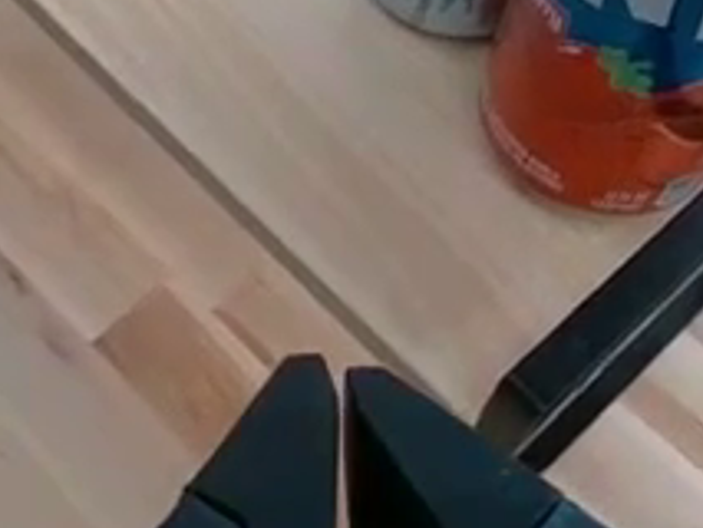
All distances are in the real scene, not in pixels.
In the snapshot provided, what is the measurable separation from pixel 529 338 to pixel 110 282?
0.692ft

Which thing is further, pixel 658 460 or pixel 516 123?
pixel 658 460

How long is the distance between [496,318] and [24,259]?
23.0 cm

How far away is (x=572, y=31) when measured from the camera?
236 millimetres

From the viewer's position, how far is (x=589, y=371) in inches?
9.19

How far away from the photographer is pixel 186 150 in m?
0.287

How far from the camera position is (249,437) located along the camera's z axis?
0.280 feet

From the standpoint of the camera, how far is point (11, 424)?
1.289 ft

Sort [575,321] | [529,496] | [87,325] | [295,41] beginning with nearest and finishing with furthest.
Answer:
[529,496], [575,321], [295,41], [87,325]

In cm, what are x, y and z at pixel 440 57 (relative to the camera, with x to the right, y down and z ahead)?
(2.5, -5.9, 30.9)

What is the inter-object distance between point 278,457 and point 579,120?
190 millimetres

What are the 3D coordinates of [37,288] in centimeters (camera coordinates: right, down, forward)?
(-12.6, 1.0, 42.1)

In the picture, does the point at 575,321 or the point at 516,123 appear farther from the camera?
the point at 516,123

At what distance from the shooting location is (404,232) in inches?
11.03

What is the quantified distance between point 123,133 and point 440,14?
20.4 centimetres

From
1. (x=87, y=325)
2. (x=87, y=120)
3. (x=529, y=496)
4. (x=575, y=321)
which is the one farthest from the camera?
(x=87, y=120)

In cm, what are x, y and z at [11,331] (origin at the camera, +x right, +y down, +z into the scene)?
(-13.4, 2.6, 41.1)

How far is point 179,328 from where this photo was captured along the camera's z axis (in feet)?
1.378

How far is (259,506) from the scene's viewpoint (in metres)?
0.073

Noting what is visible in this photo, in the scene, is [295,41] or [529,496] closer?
[529,496]

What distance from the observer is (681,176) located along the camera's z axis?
27.3 cm

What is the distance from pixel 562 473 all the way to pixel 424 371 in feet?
0.549

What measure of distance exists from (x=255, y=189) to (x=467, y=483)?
0.210 metres
